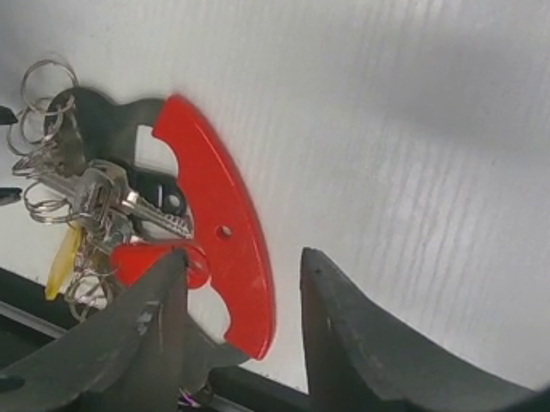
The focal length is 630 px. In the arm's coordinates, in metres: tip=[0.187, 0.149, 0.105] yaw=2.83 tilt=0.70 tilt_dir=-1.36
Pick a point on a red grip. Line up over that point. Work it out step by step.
Red grip: at (226, 241)
Where the gripper would land: (344, 169)
Offset right in the picture ≈ -0.047 m
Offset up in the picture ≈ -0.034 m
Picture right, in the arm's axes = (cos(yaw), sin(yaw)) = (cos(2.83), sin(2.83)) = (-0.952, 0.307)
Picture up, in the arm's axes = (-sin(yaw), cos(yaw)) = (-0.307, -0.952)
Move = offset right * picture right + offset up * picture up = -0.047 * (-0.952, 0.307) + (-0.034) * (-0.307, -0.952) = (0.055, 0.018) m
Goal = tip + move = (0.187, 0.149) + (0.055, 0.018) = (0.242, 0.167) m
Length of the move = sqrt(0.055^2 + 0.018^2) = 0.058 m
Lined up before moving (within 0.02 m)? 0.058 >= 0.02, so no
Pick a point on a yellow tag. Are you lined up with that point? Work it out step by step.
Yellow tag: at (63, 262)
Where the gripper would land: (344, 169)
Offset right in the picture ≈ -0.125 m
Offset up in the picture ≈ -0.053 m
Picture right, in the arm's axes = (cos(yaw), sin(yaw)) = (cos(2.83), sin(2.83)) = (-0.952, 0.307)
Picture up, in the arm's axes = (-sin(yaw), cos(yaw)) = (-0.307, -0.952)
Move = offset right * picture right + offset up * picture up = -0.125 * (-0.952, 0.307) + (-0.053) * (-0.307, -0.952) = (0.135, 0.012) m
Goal = tip + move = (0.187, 0.149) + (0.135, 0.012) = (0.322, 0.161) m
Length of the move = sqrt(0.135^2 + 0.012^2) = 0.136 m
Lined up (within 0.02 m)? 0.136 >= 0.02, so no
